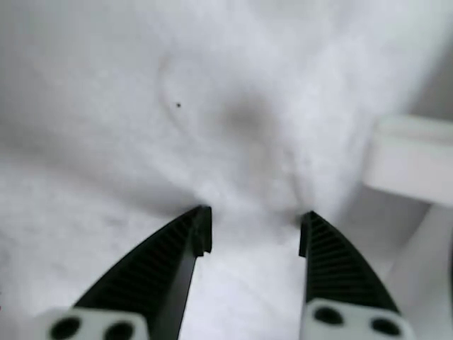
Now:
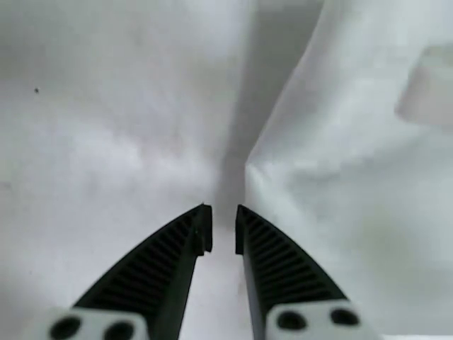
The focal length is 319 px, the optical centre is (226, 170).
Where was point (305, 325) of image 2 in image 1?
on the gripper
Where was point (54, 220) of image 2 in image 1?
hidden
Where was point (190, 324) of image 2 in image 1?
out of view
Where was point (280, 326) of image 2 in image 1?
on the gripper
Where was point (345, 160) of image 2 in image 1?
out of view
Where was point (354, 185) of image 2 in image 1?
out of view
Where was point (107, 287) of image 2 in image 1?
on the gripper
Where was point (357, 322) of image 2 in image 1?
on the gripper
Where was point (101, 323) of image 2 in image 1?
on the gripper
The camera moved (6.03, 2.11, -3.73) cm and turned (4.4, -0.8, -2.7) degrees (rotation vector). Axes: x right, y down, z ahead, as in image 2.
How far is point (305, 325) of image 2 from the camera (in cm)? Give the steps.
Same point in image 1: it moves with the camera, so can't triangulate
Depth by eye: about 7.3 cm
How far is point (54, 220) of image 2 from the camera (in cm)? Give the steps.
Same point in image 1: hidden, so can't triangulate
Depth by eye: about 16.5 cm
